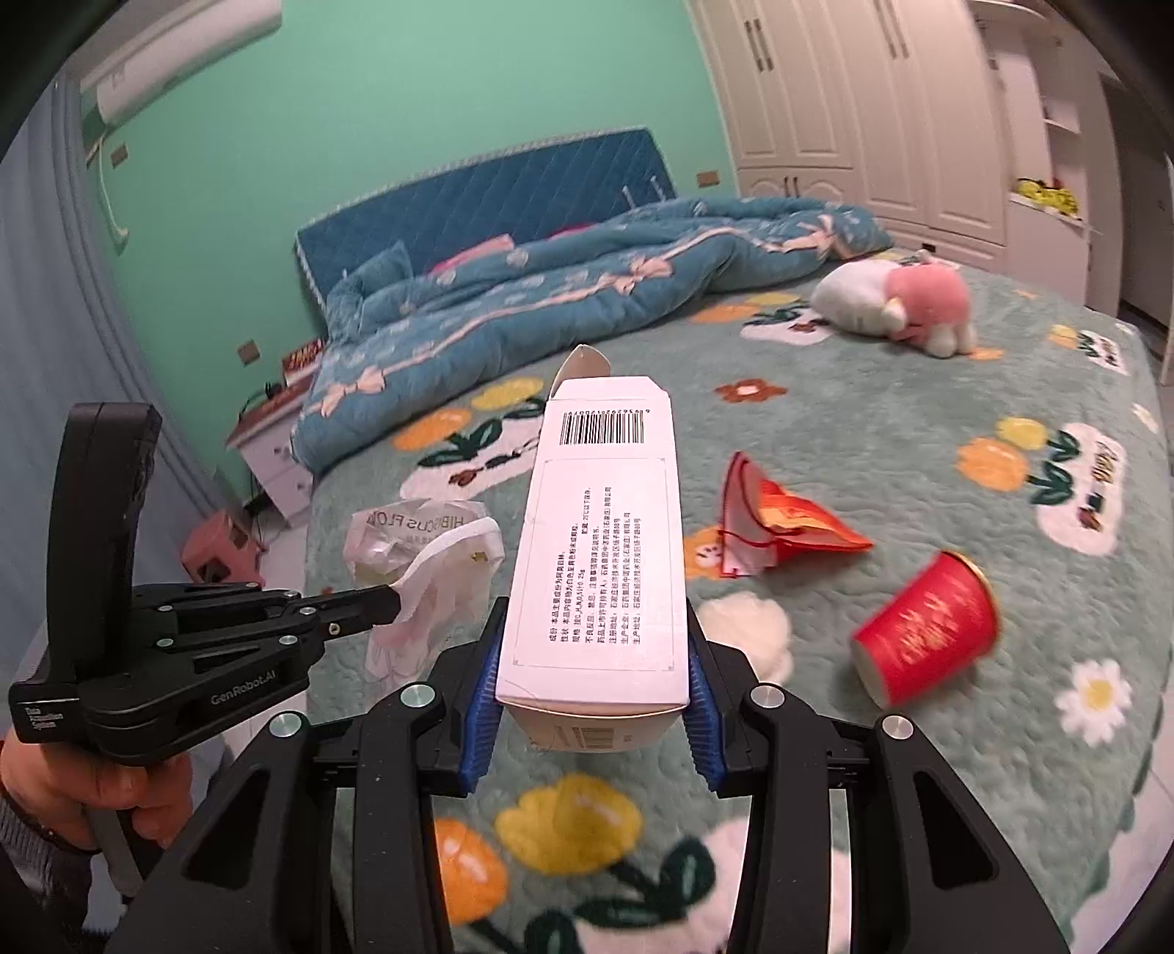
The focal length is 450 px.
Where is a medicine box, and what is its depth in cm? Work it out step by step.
Pixel: (599, 544)
Edge pixels: (519, 548), (682, 548)
Span in the image = 682 - 519 = 163 px
Physical span: about 4.3 cm
Depth = focal length * physical span / span in the image = 450 * 4.3 / 163 = 11.9 cm
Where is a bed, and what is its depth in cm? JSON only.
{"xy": [954, 456], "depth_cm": 32.9}
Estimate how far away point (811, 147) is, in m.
1.588
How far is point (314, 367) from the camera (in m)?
1.541
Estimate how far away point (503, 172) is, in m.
1.576
